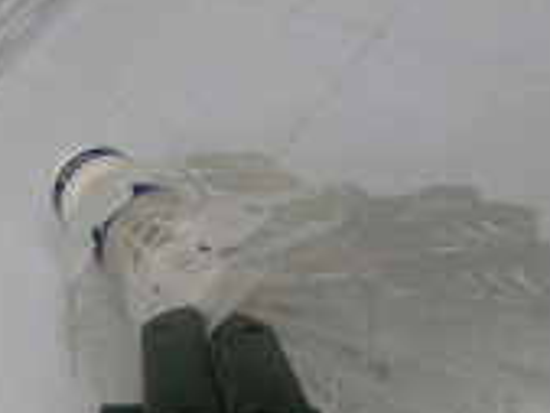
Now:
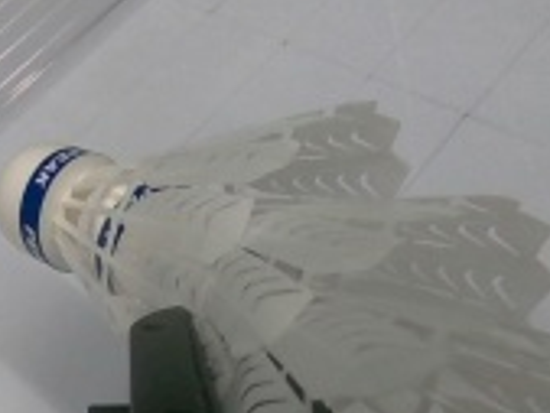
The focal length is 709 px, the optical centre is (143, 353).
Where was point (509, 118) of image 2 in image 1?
[416, 32]
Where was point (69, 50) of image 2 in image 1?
[37, 22]
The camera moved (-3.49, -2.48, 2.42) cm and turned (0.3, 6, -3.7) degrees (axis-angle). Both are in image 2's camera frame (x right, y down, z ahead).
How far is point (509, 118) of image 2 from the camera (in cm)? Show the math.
Match in image 1: (416, 32)
Lens distortion: small
Corrected for the turn = (416, 32) rotated by (-0.3, -6, 3.7) degrees = (352, 63)
Disparity in x = 352 - 509 = -157 px
Pixels from centre = 352 - 143 = 209 px
Depth = (focal length * move right - pixels from centre * move ahead) / disparity = (709 * (-3.49) - 209 * 2.42) / (-157) = (-2474.41 - 505.78) / (-157) = -2980.19 / (-157) = 19.0 cm
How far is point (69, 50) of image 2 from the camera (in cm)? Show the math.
Match in image 1: (37, 22)
Lens distortion: small
Corrected for the turn = (37, 22) rotated by (-0.3, -6, 3.7) degrees = (-18, 11)
Disparity in x = -18 - 69 = -87 px
Pixels from centre = -18 - 143 = -161 px
Depth = (focal length * move right - pixels from centre * move ahead) / disparity = (709 * (-3.49) - (-161) * 2.42) / (-87) = (-2474.41 - (-389.62)) / (-87) = -2084.79 / (-87) = 24.0 cm
